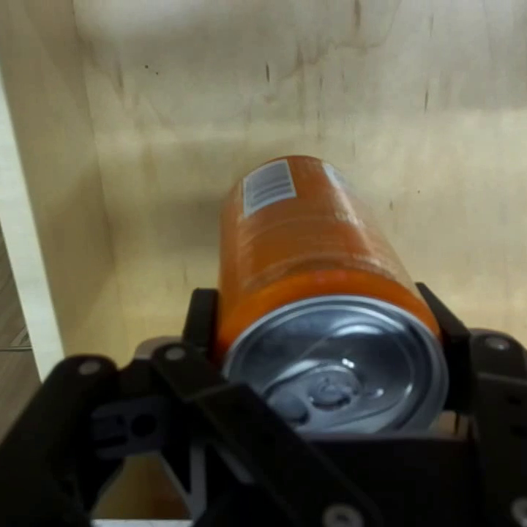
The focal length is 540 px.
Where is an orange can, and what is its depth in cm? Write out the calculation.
Location: (326, 339)
Edge pixels: (219, 294), (419, 294)
Size in pixels = 419 - 219 = 200 px
True size ≈ 5.0 cm
Distance = focal length × true size / size in pixels = 540 × 5.0 / 200 = 13.5 cm
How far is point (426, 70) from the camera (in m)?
0.241
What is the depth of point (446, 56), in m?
0.238
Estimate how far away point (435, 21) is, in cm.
23.2
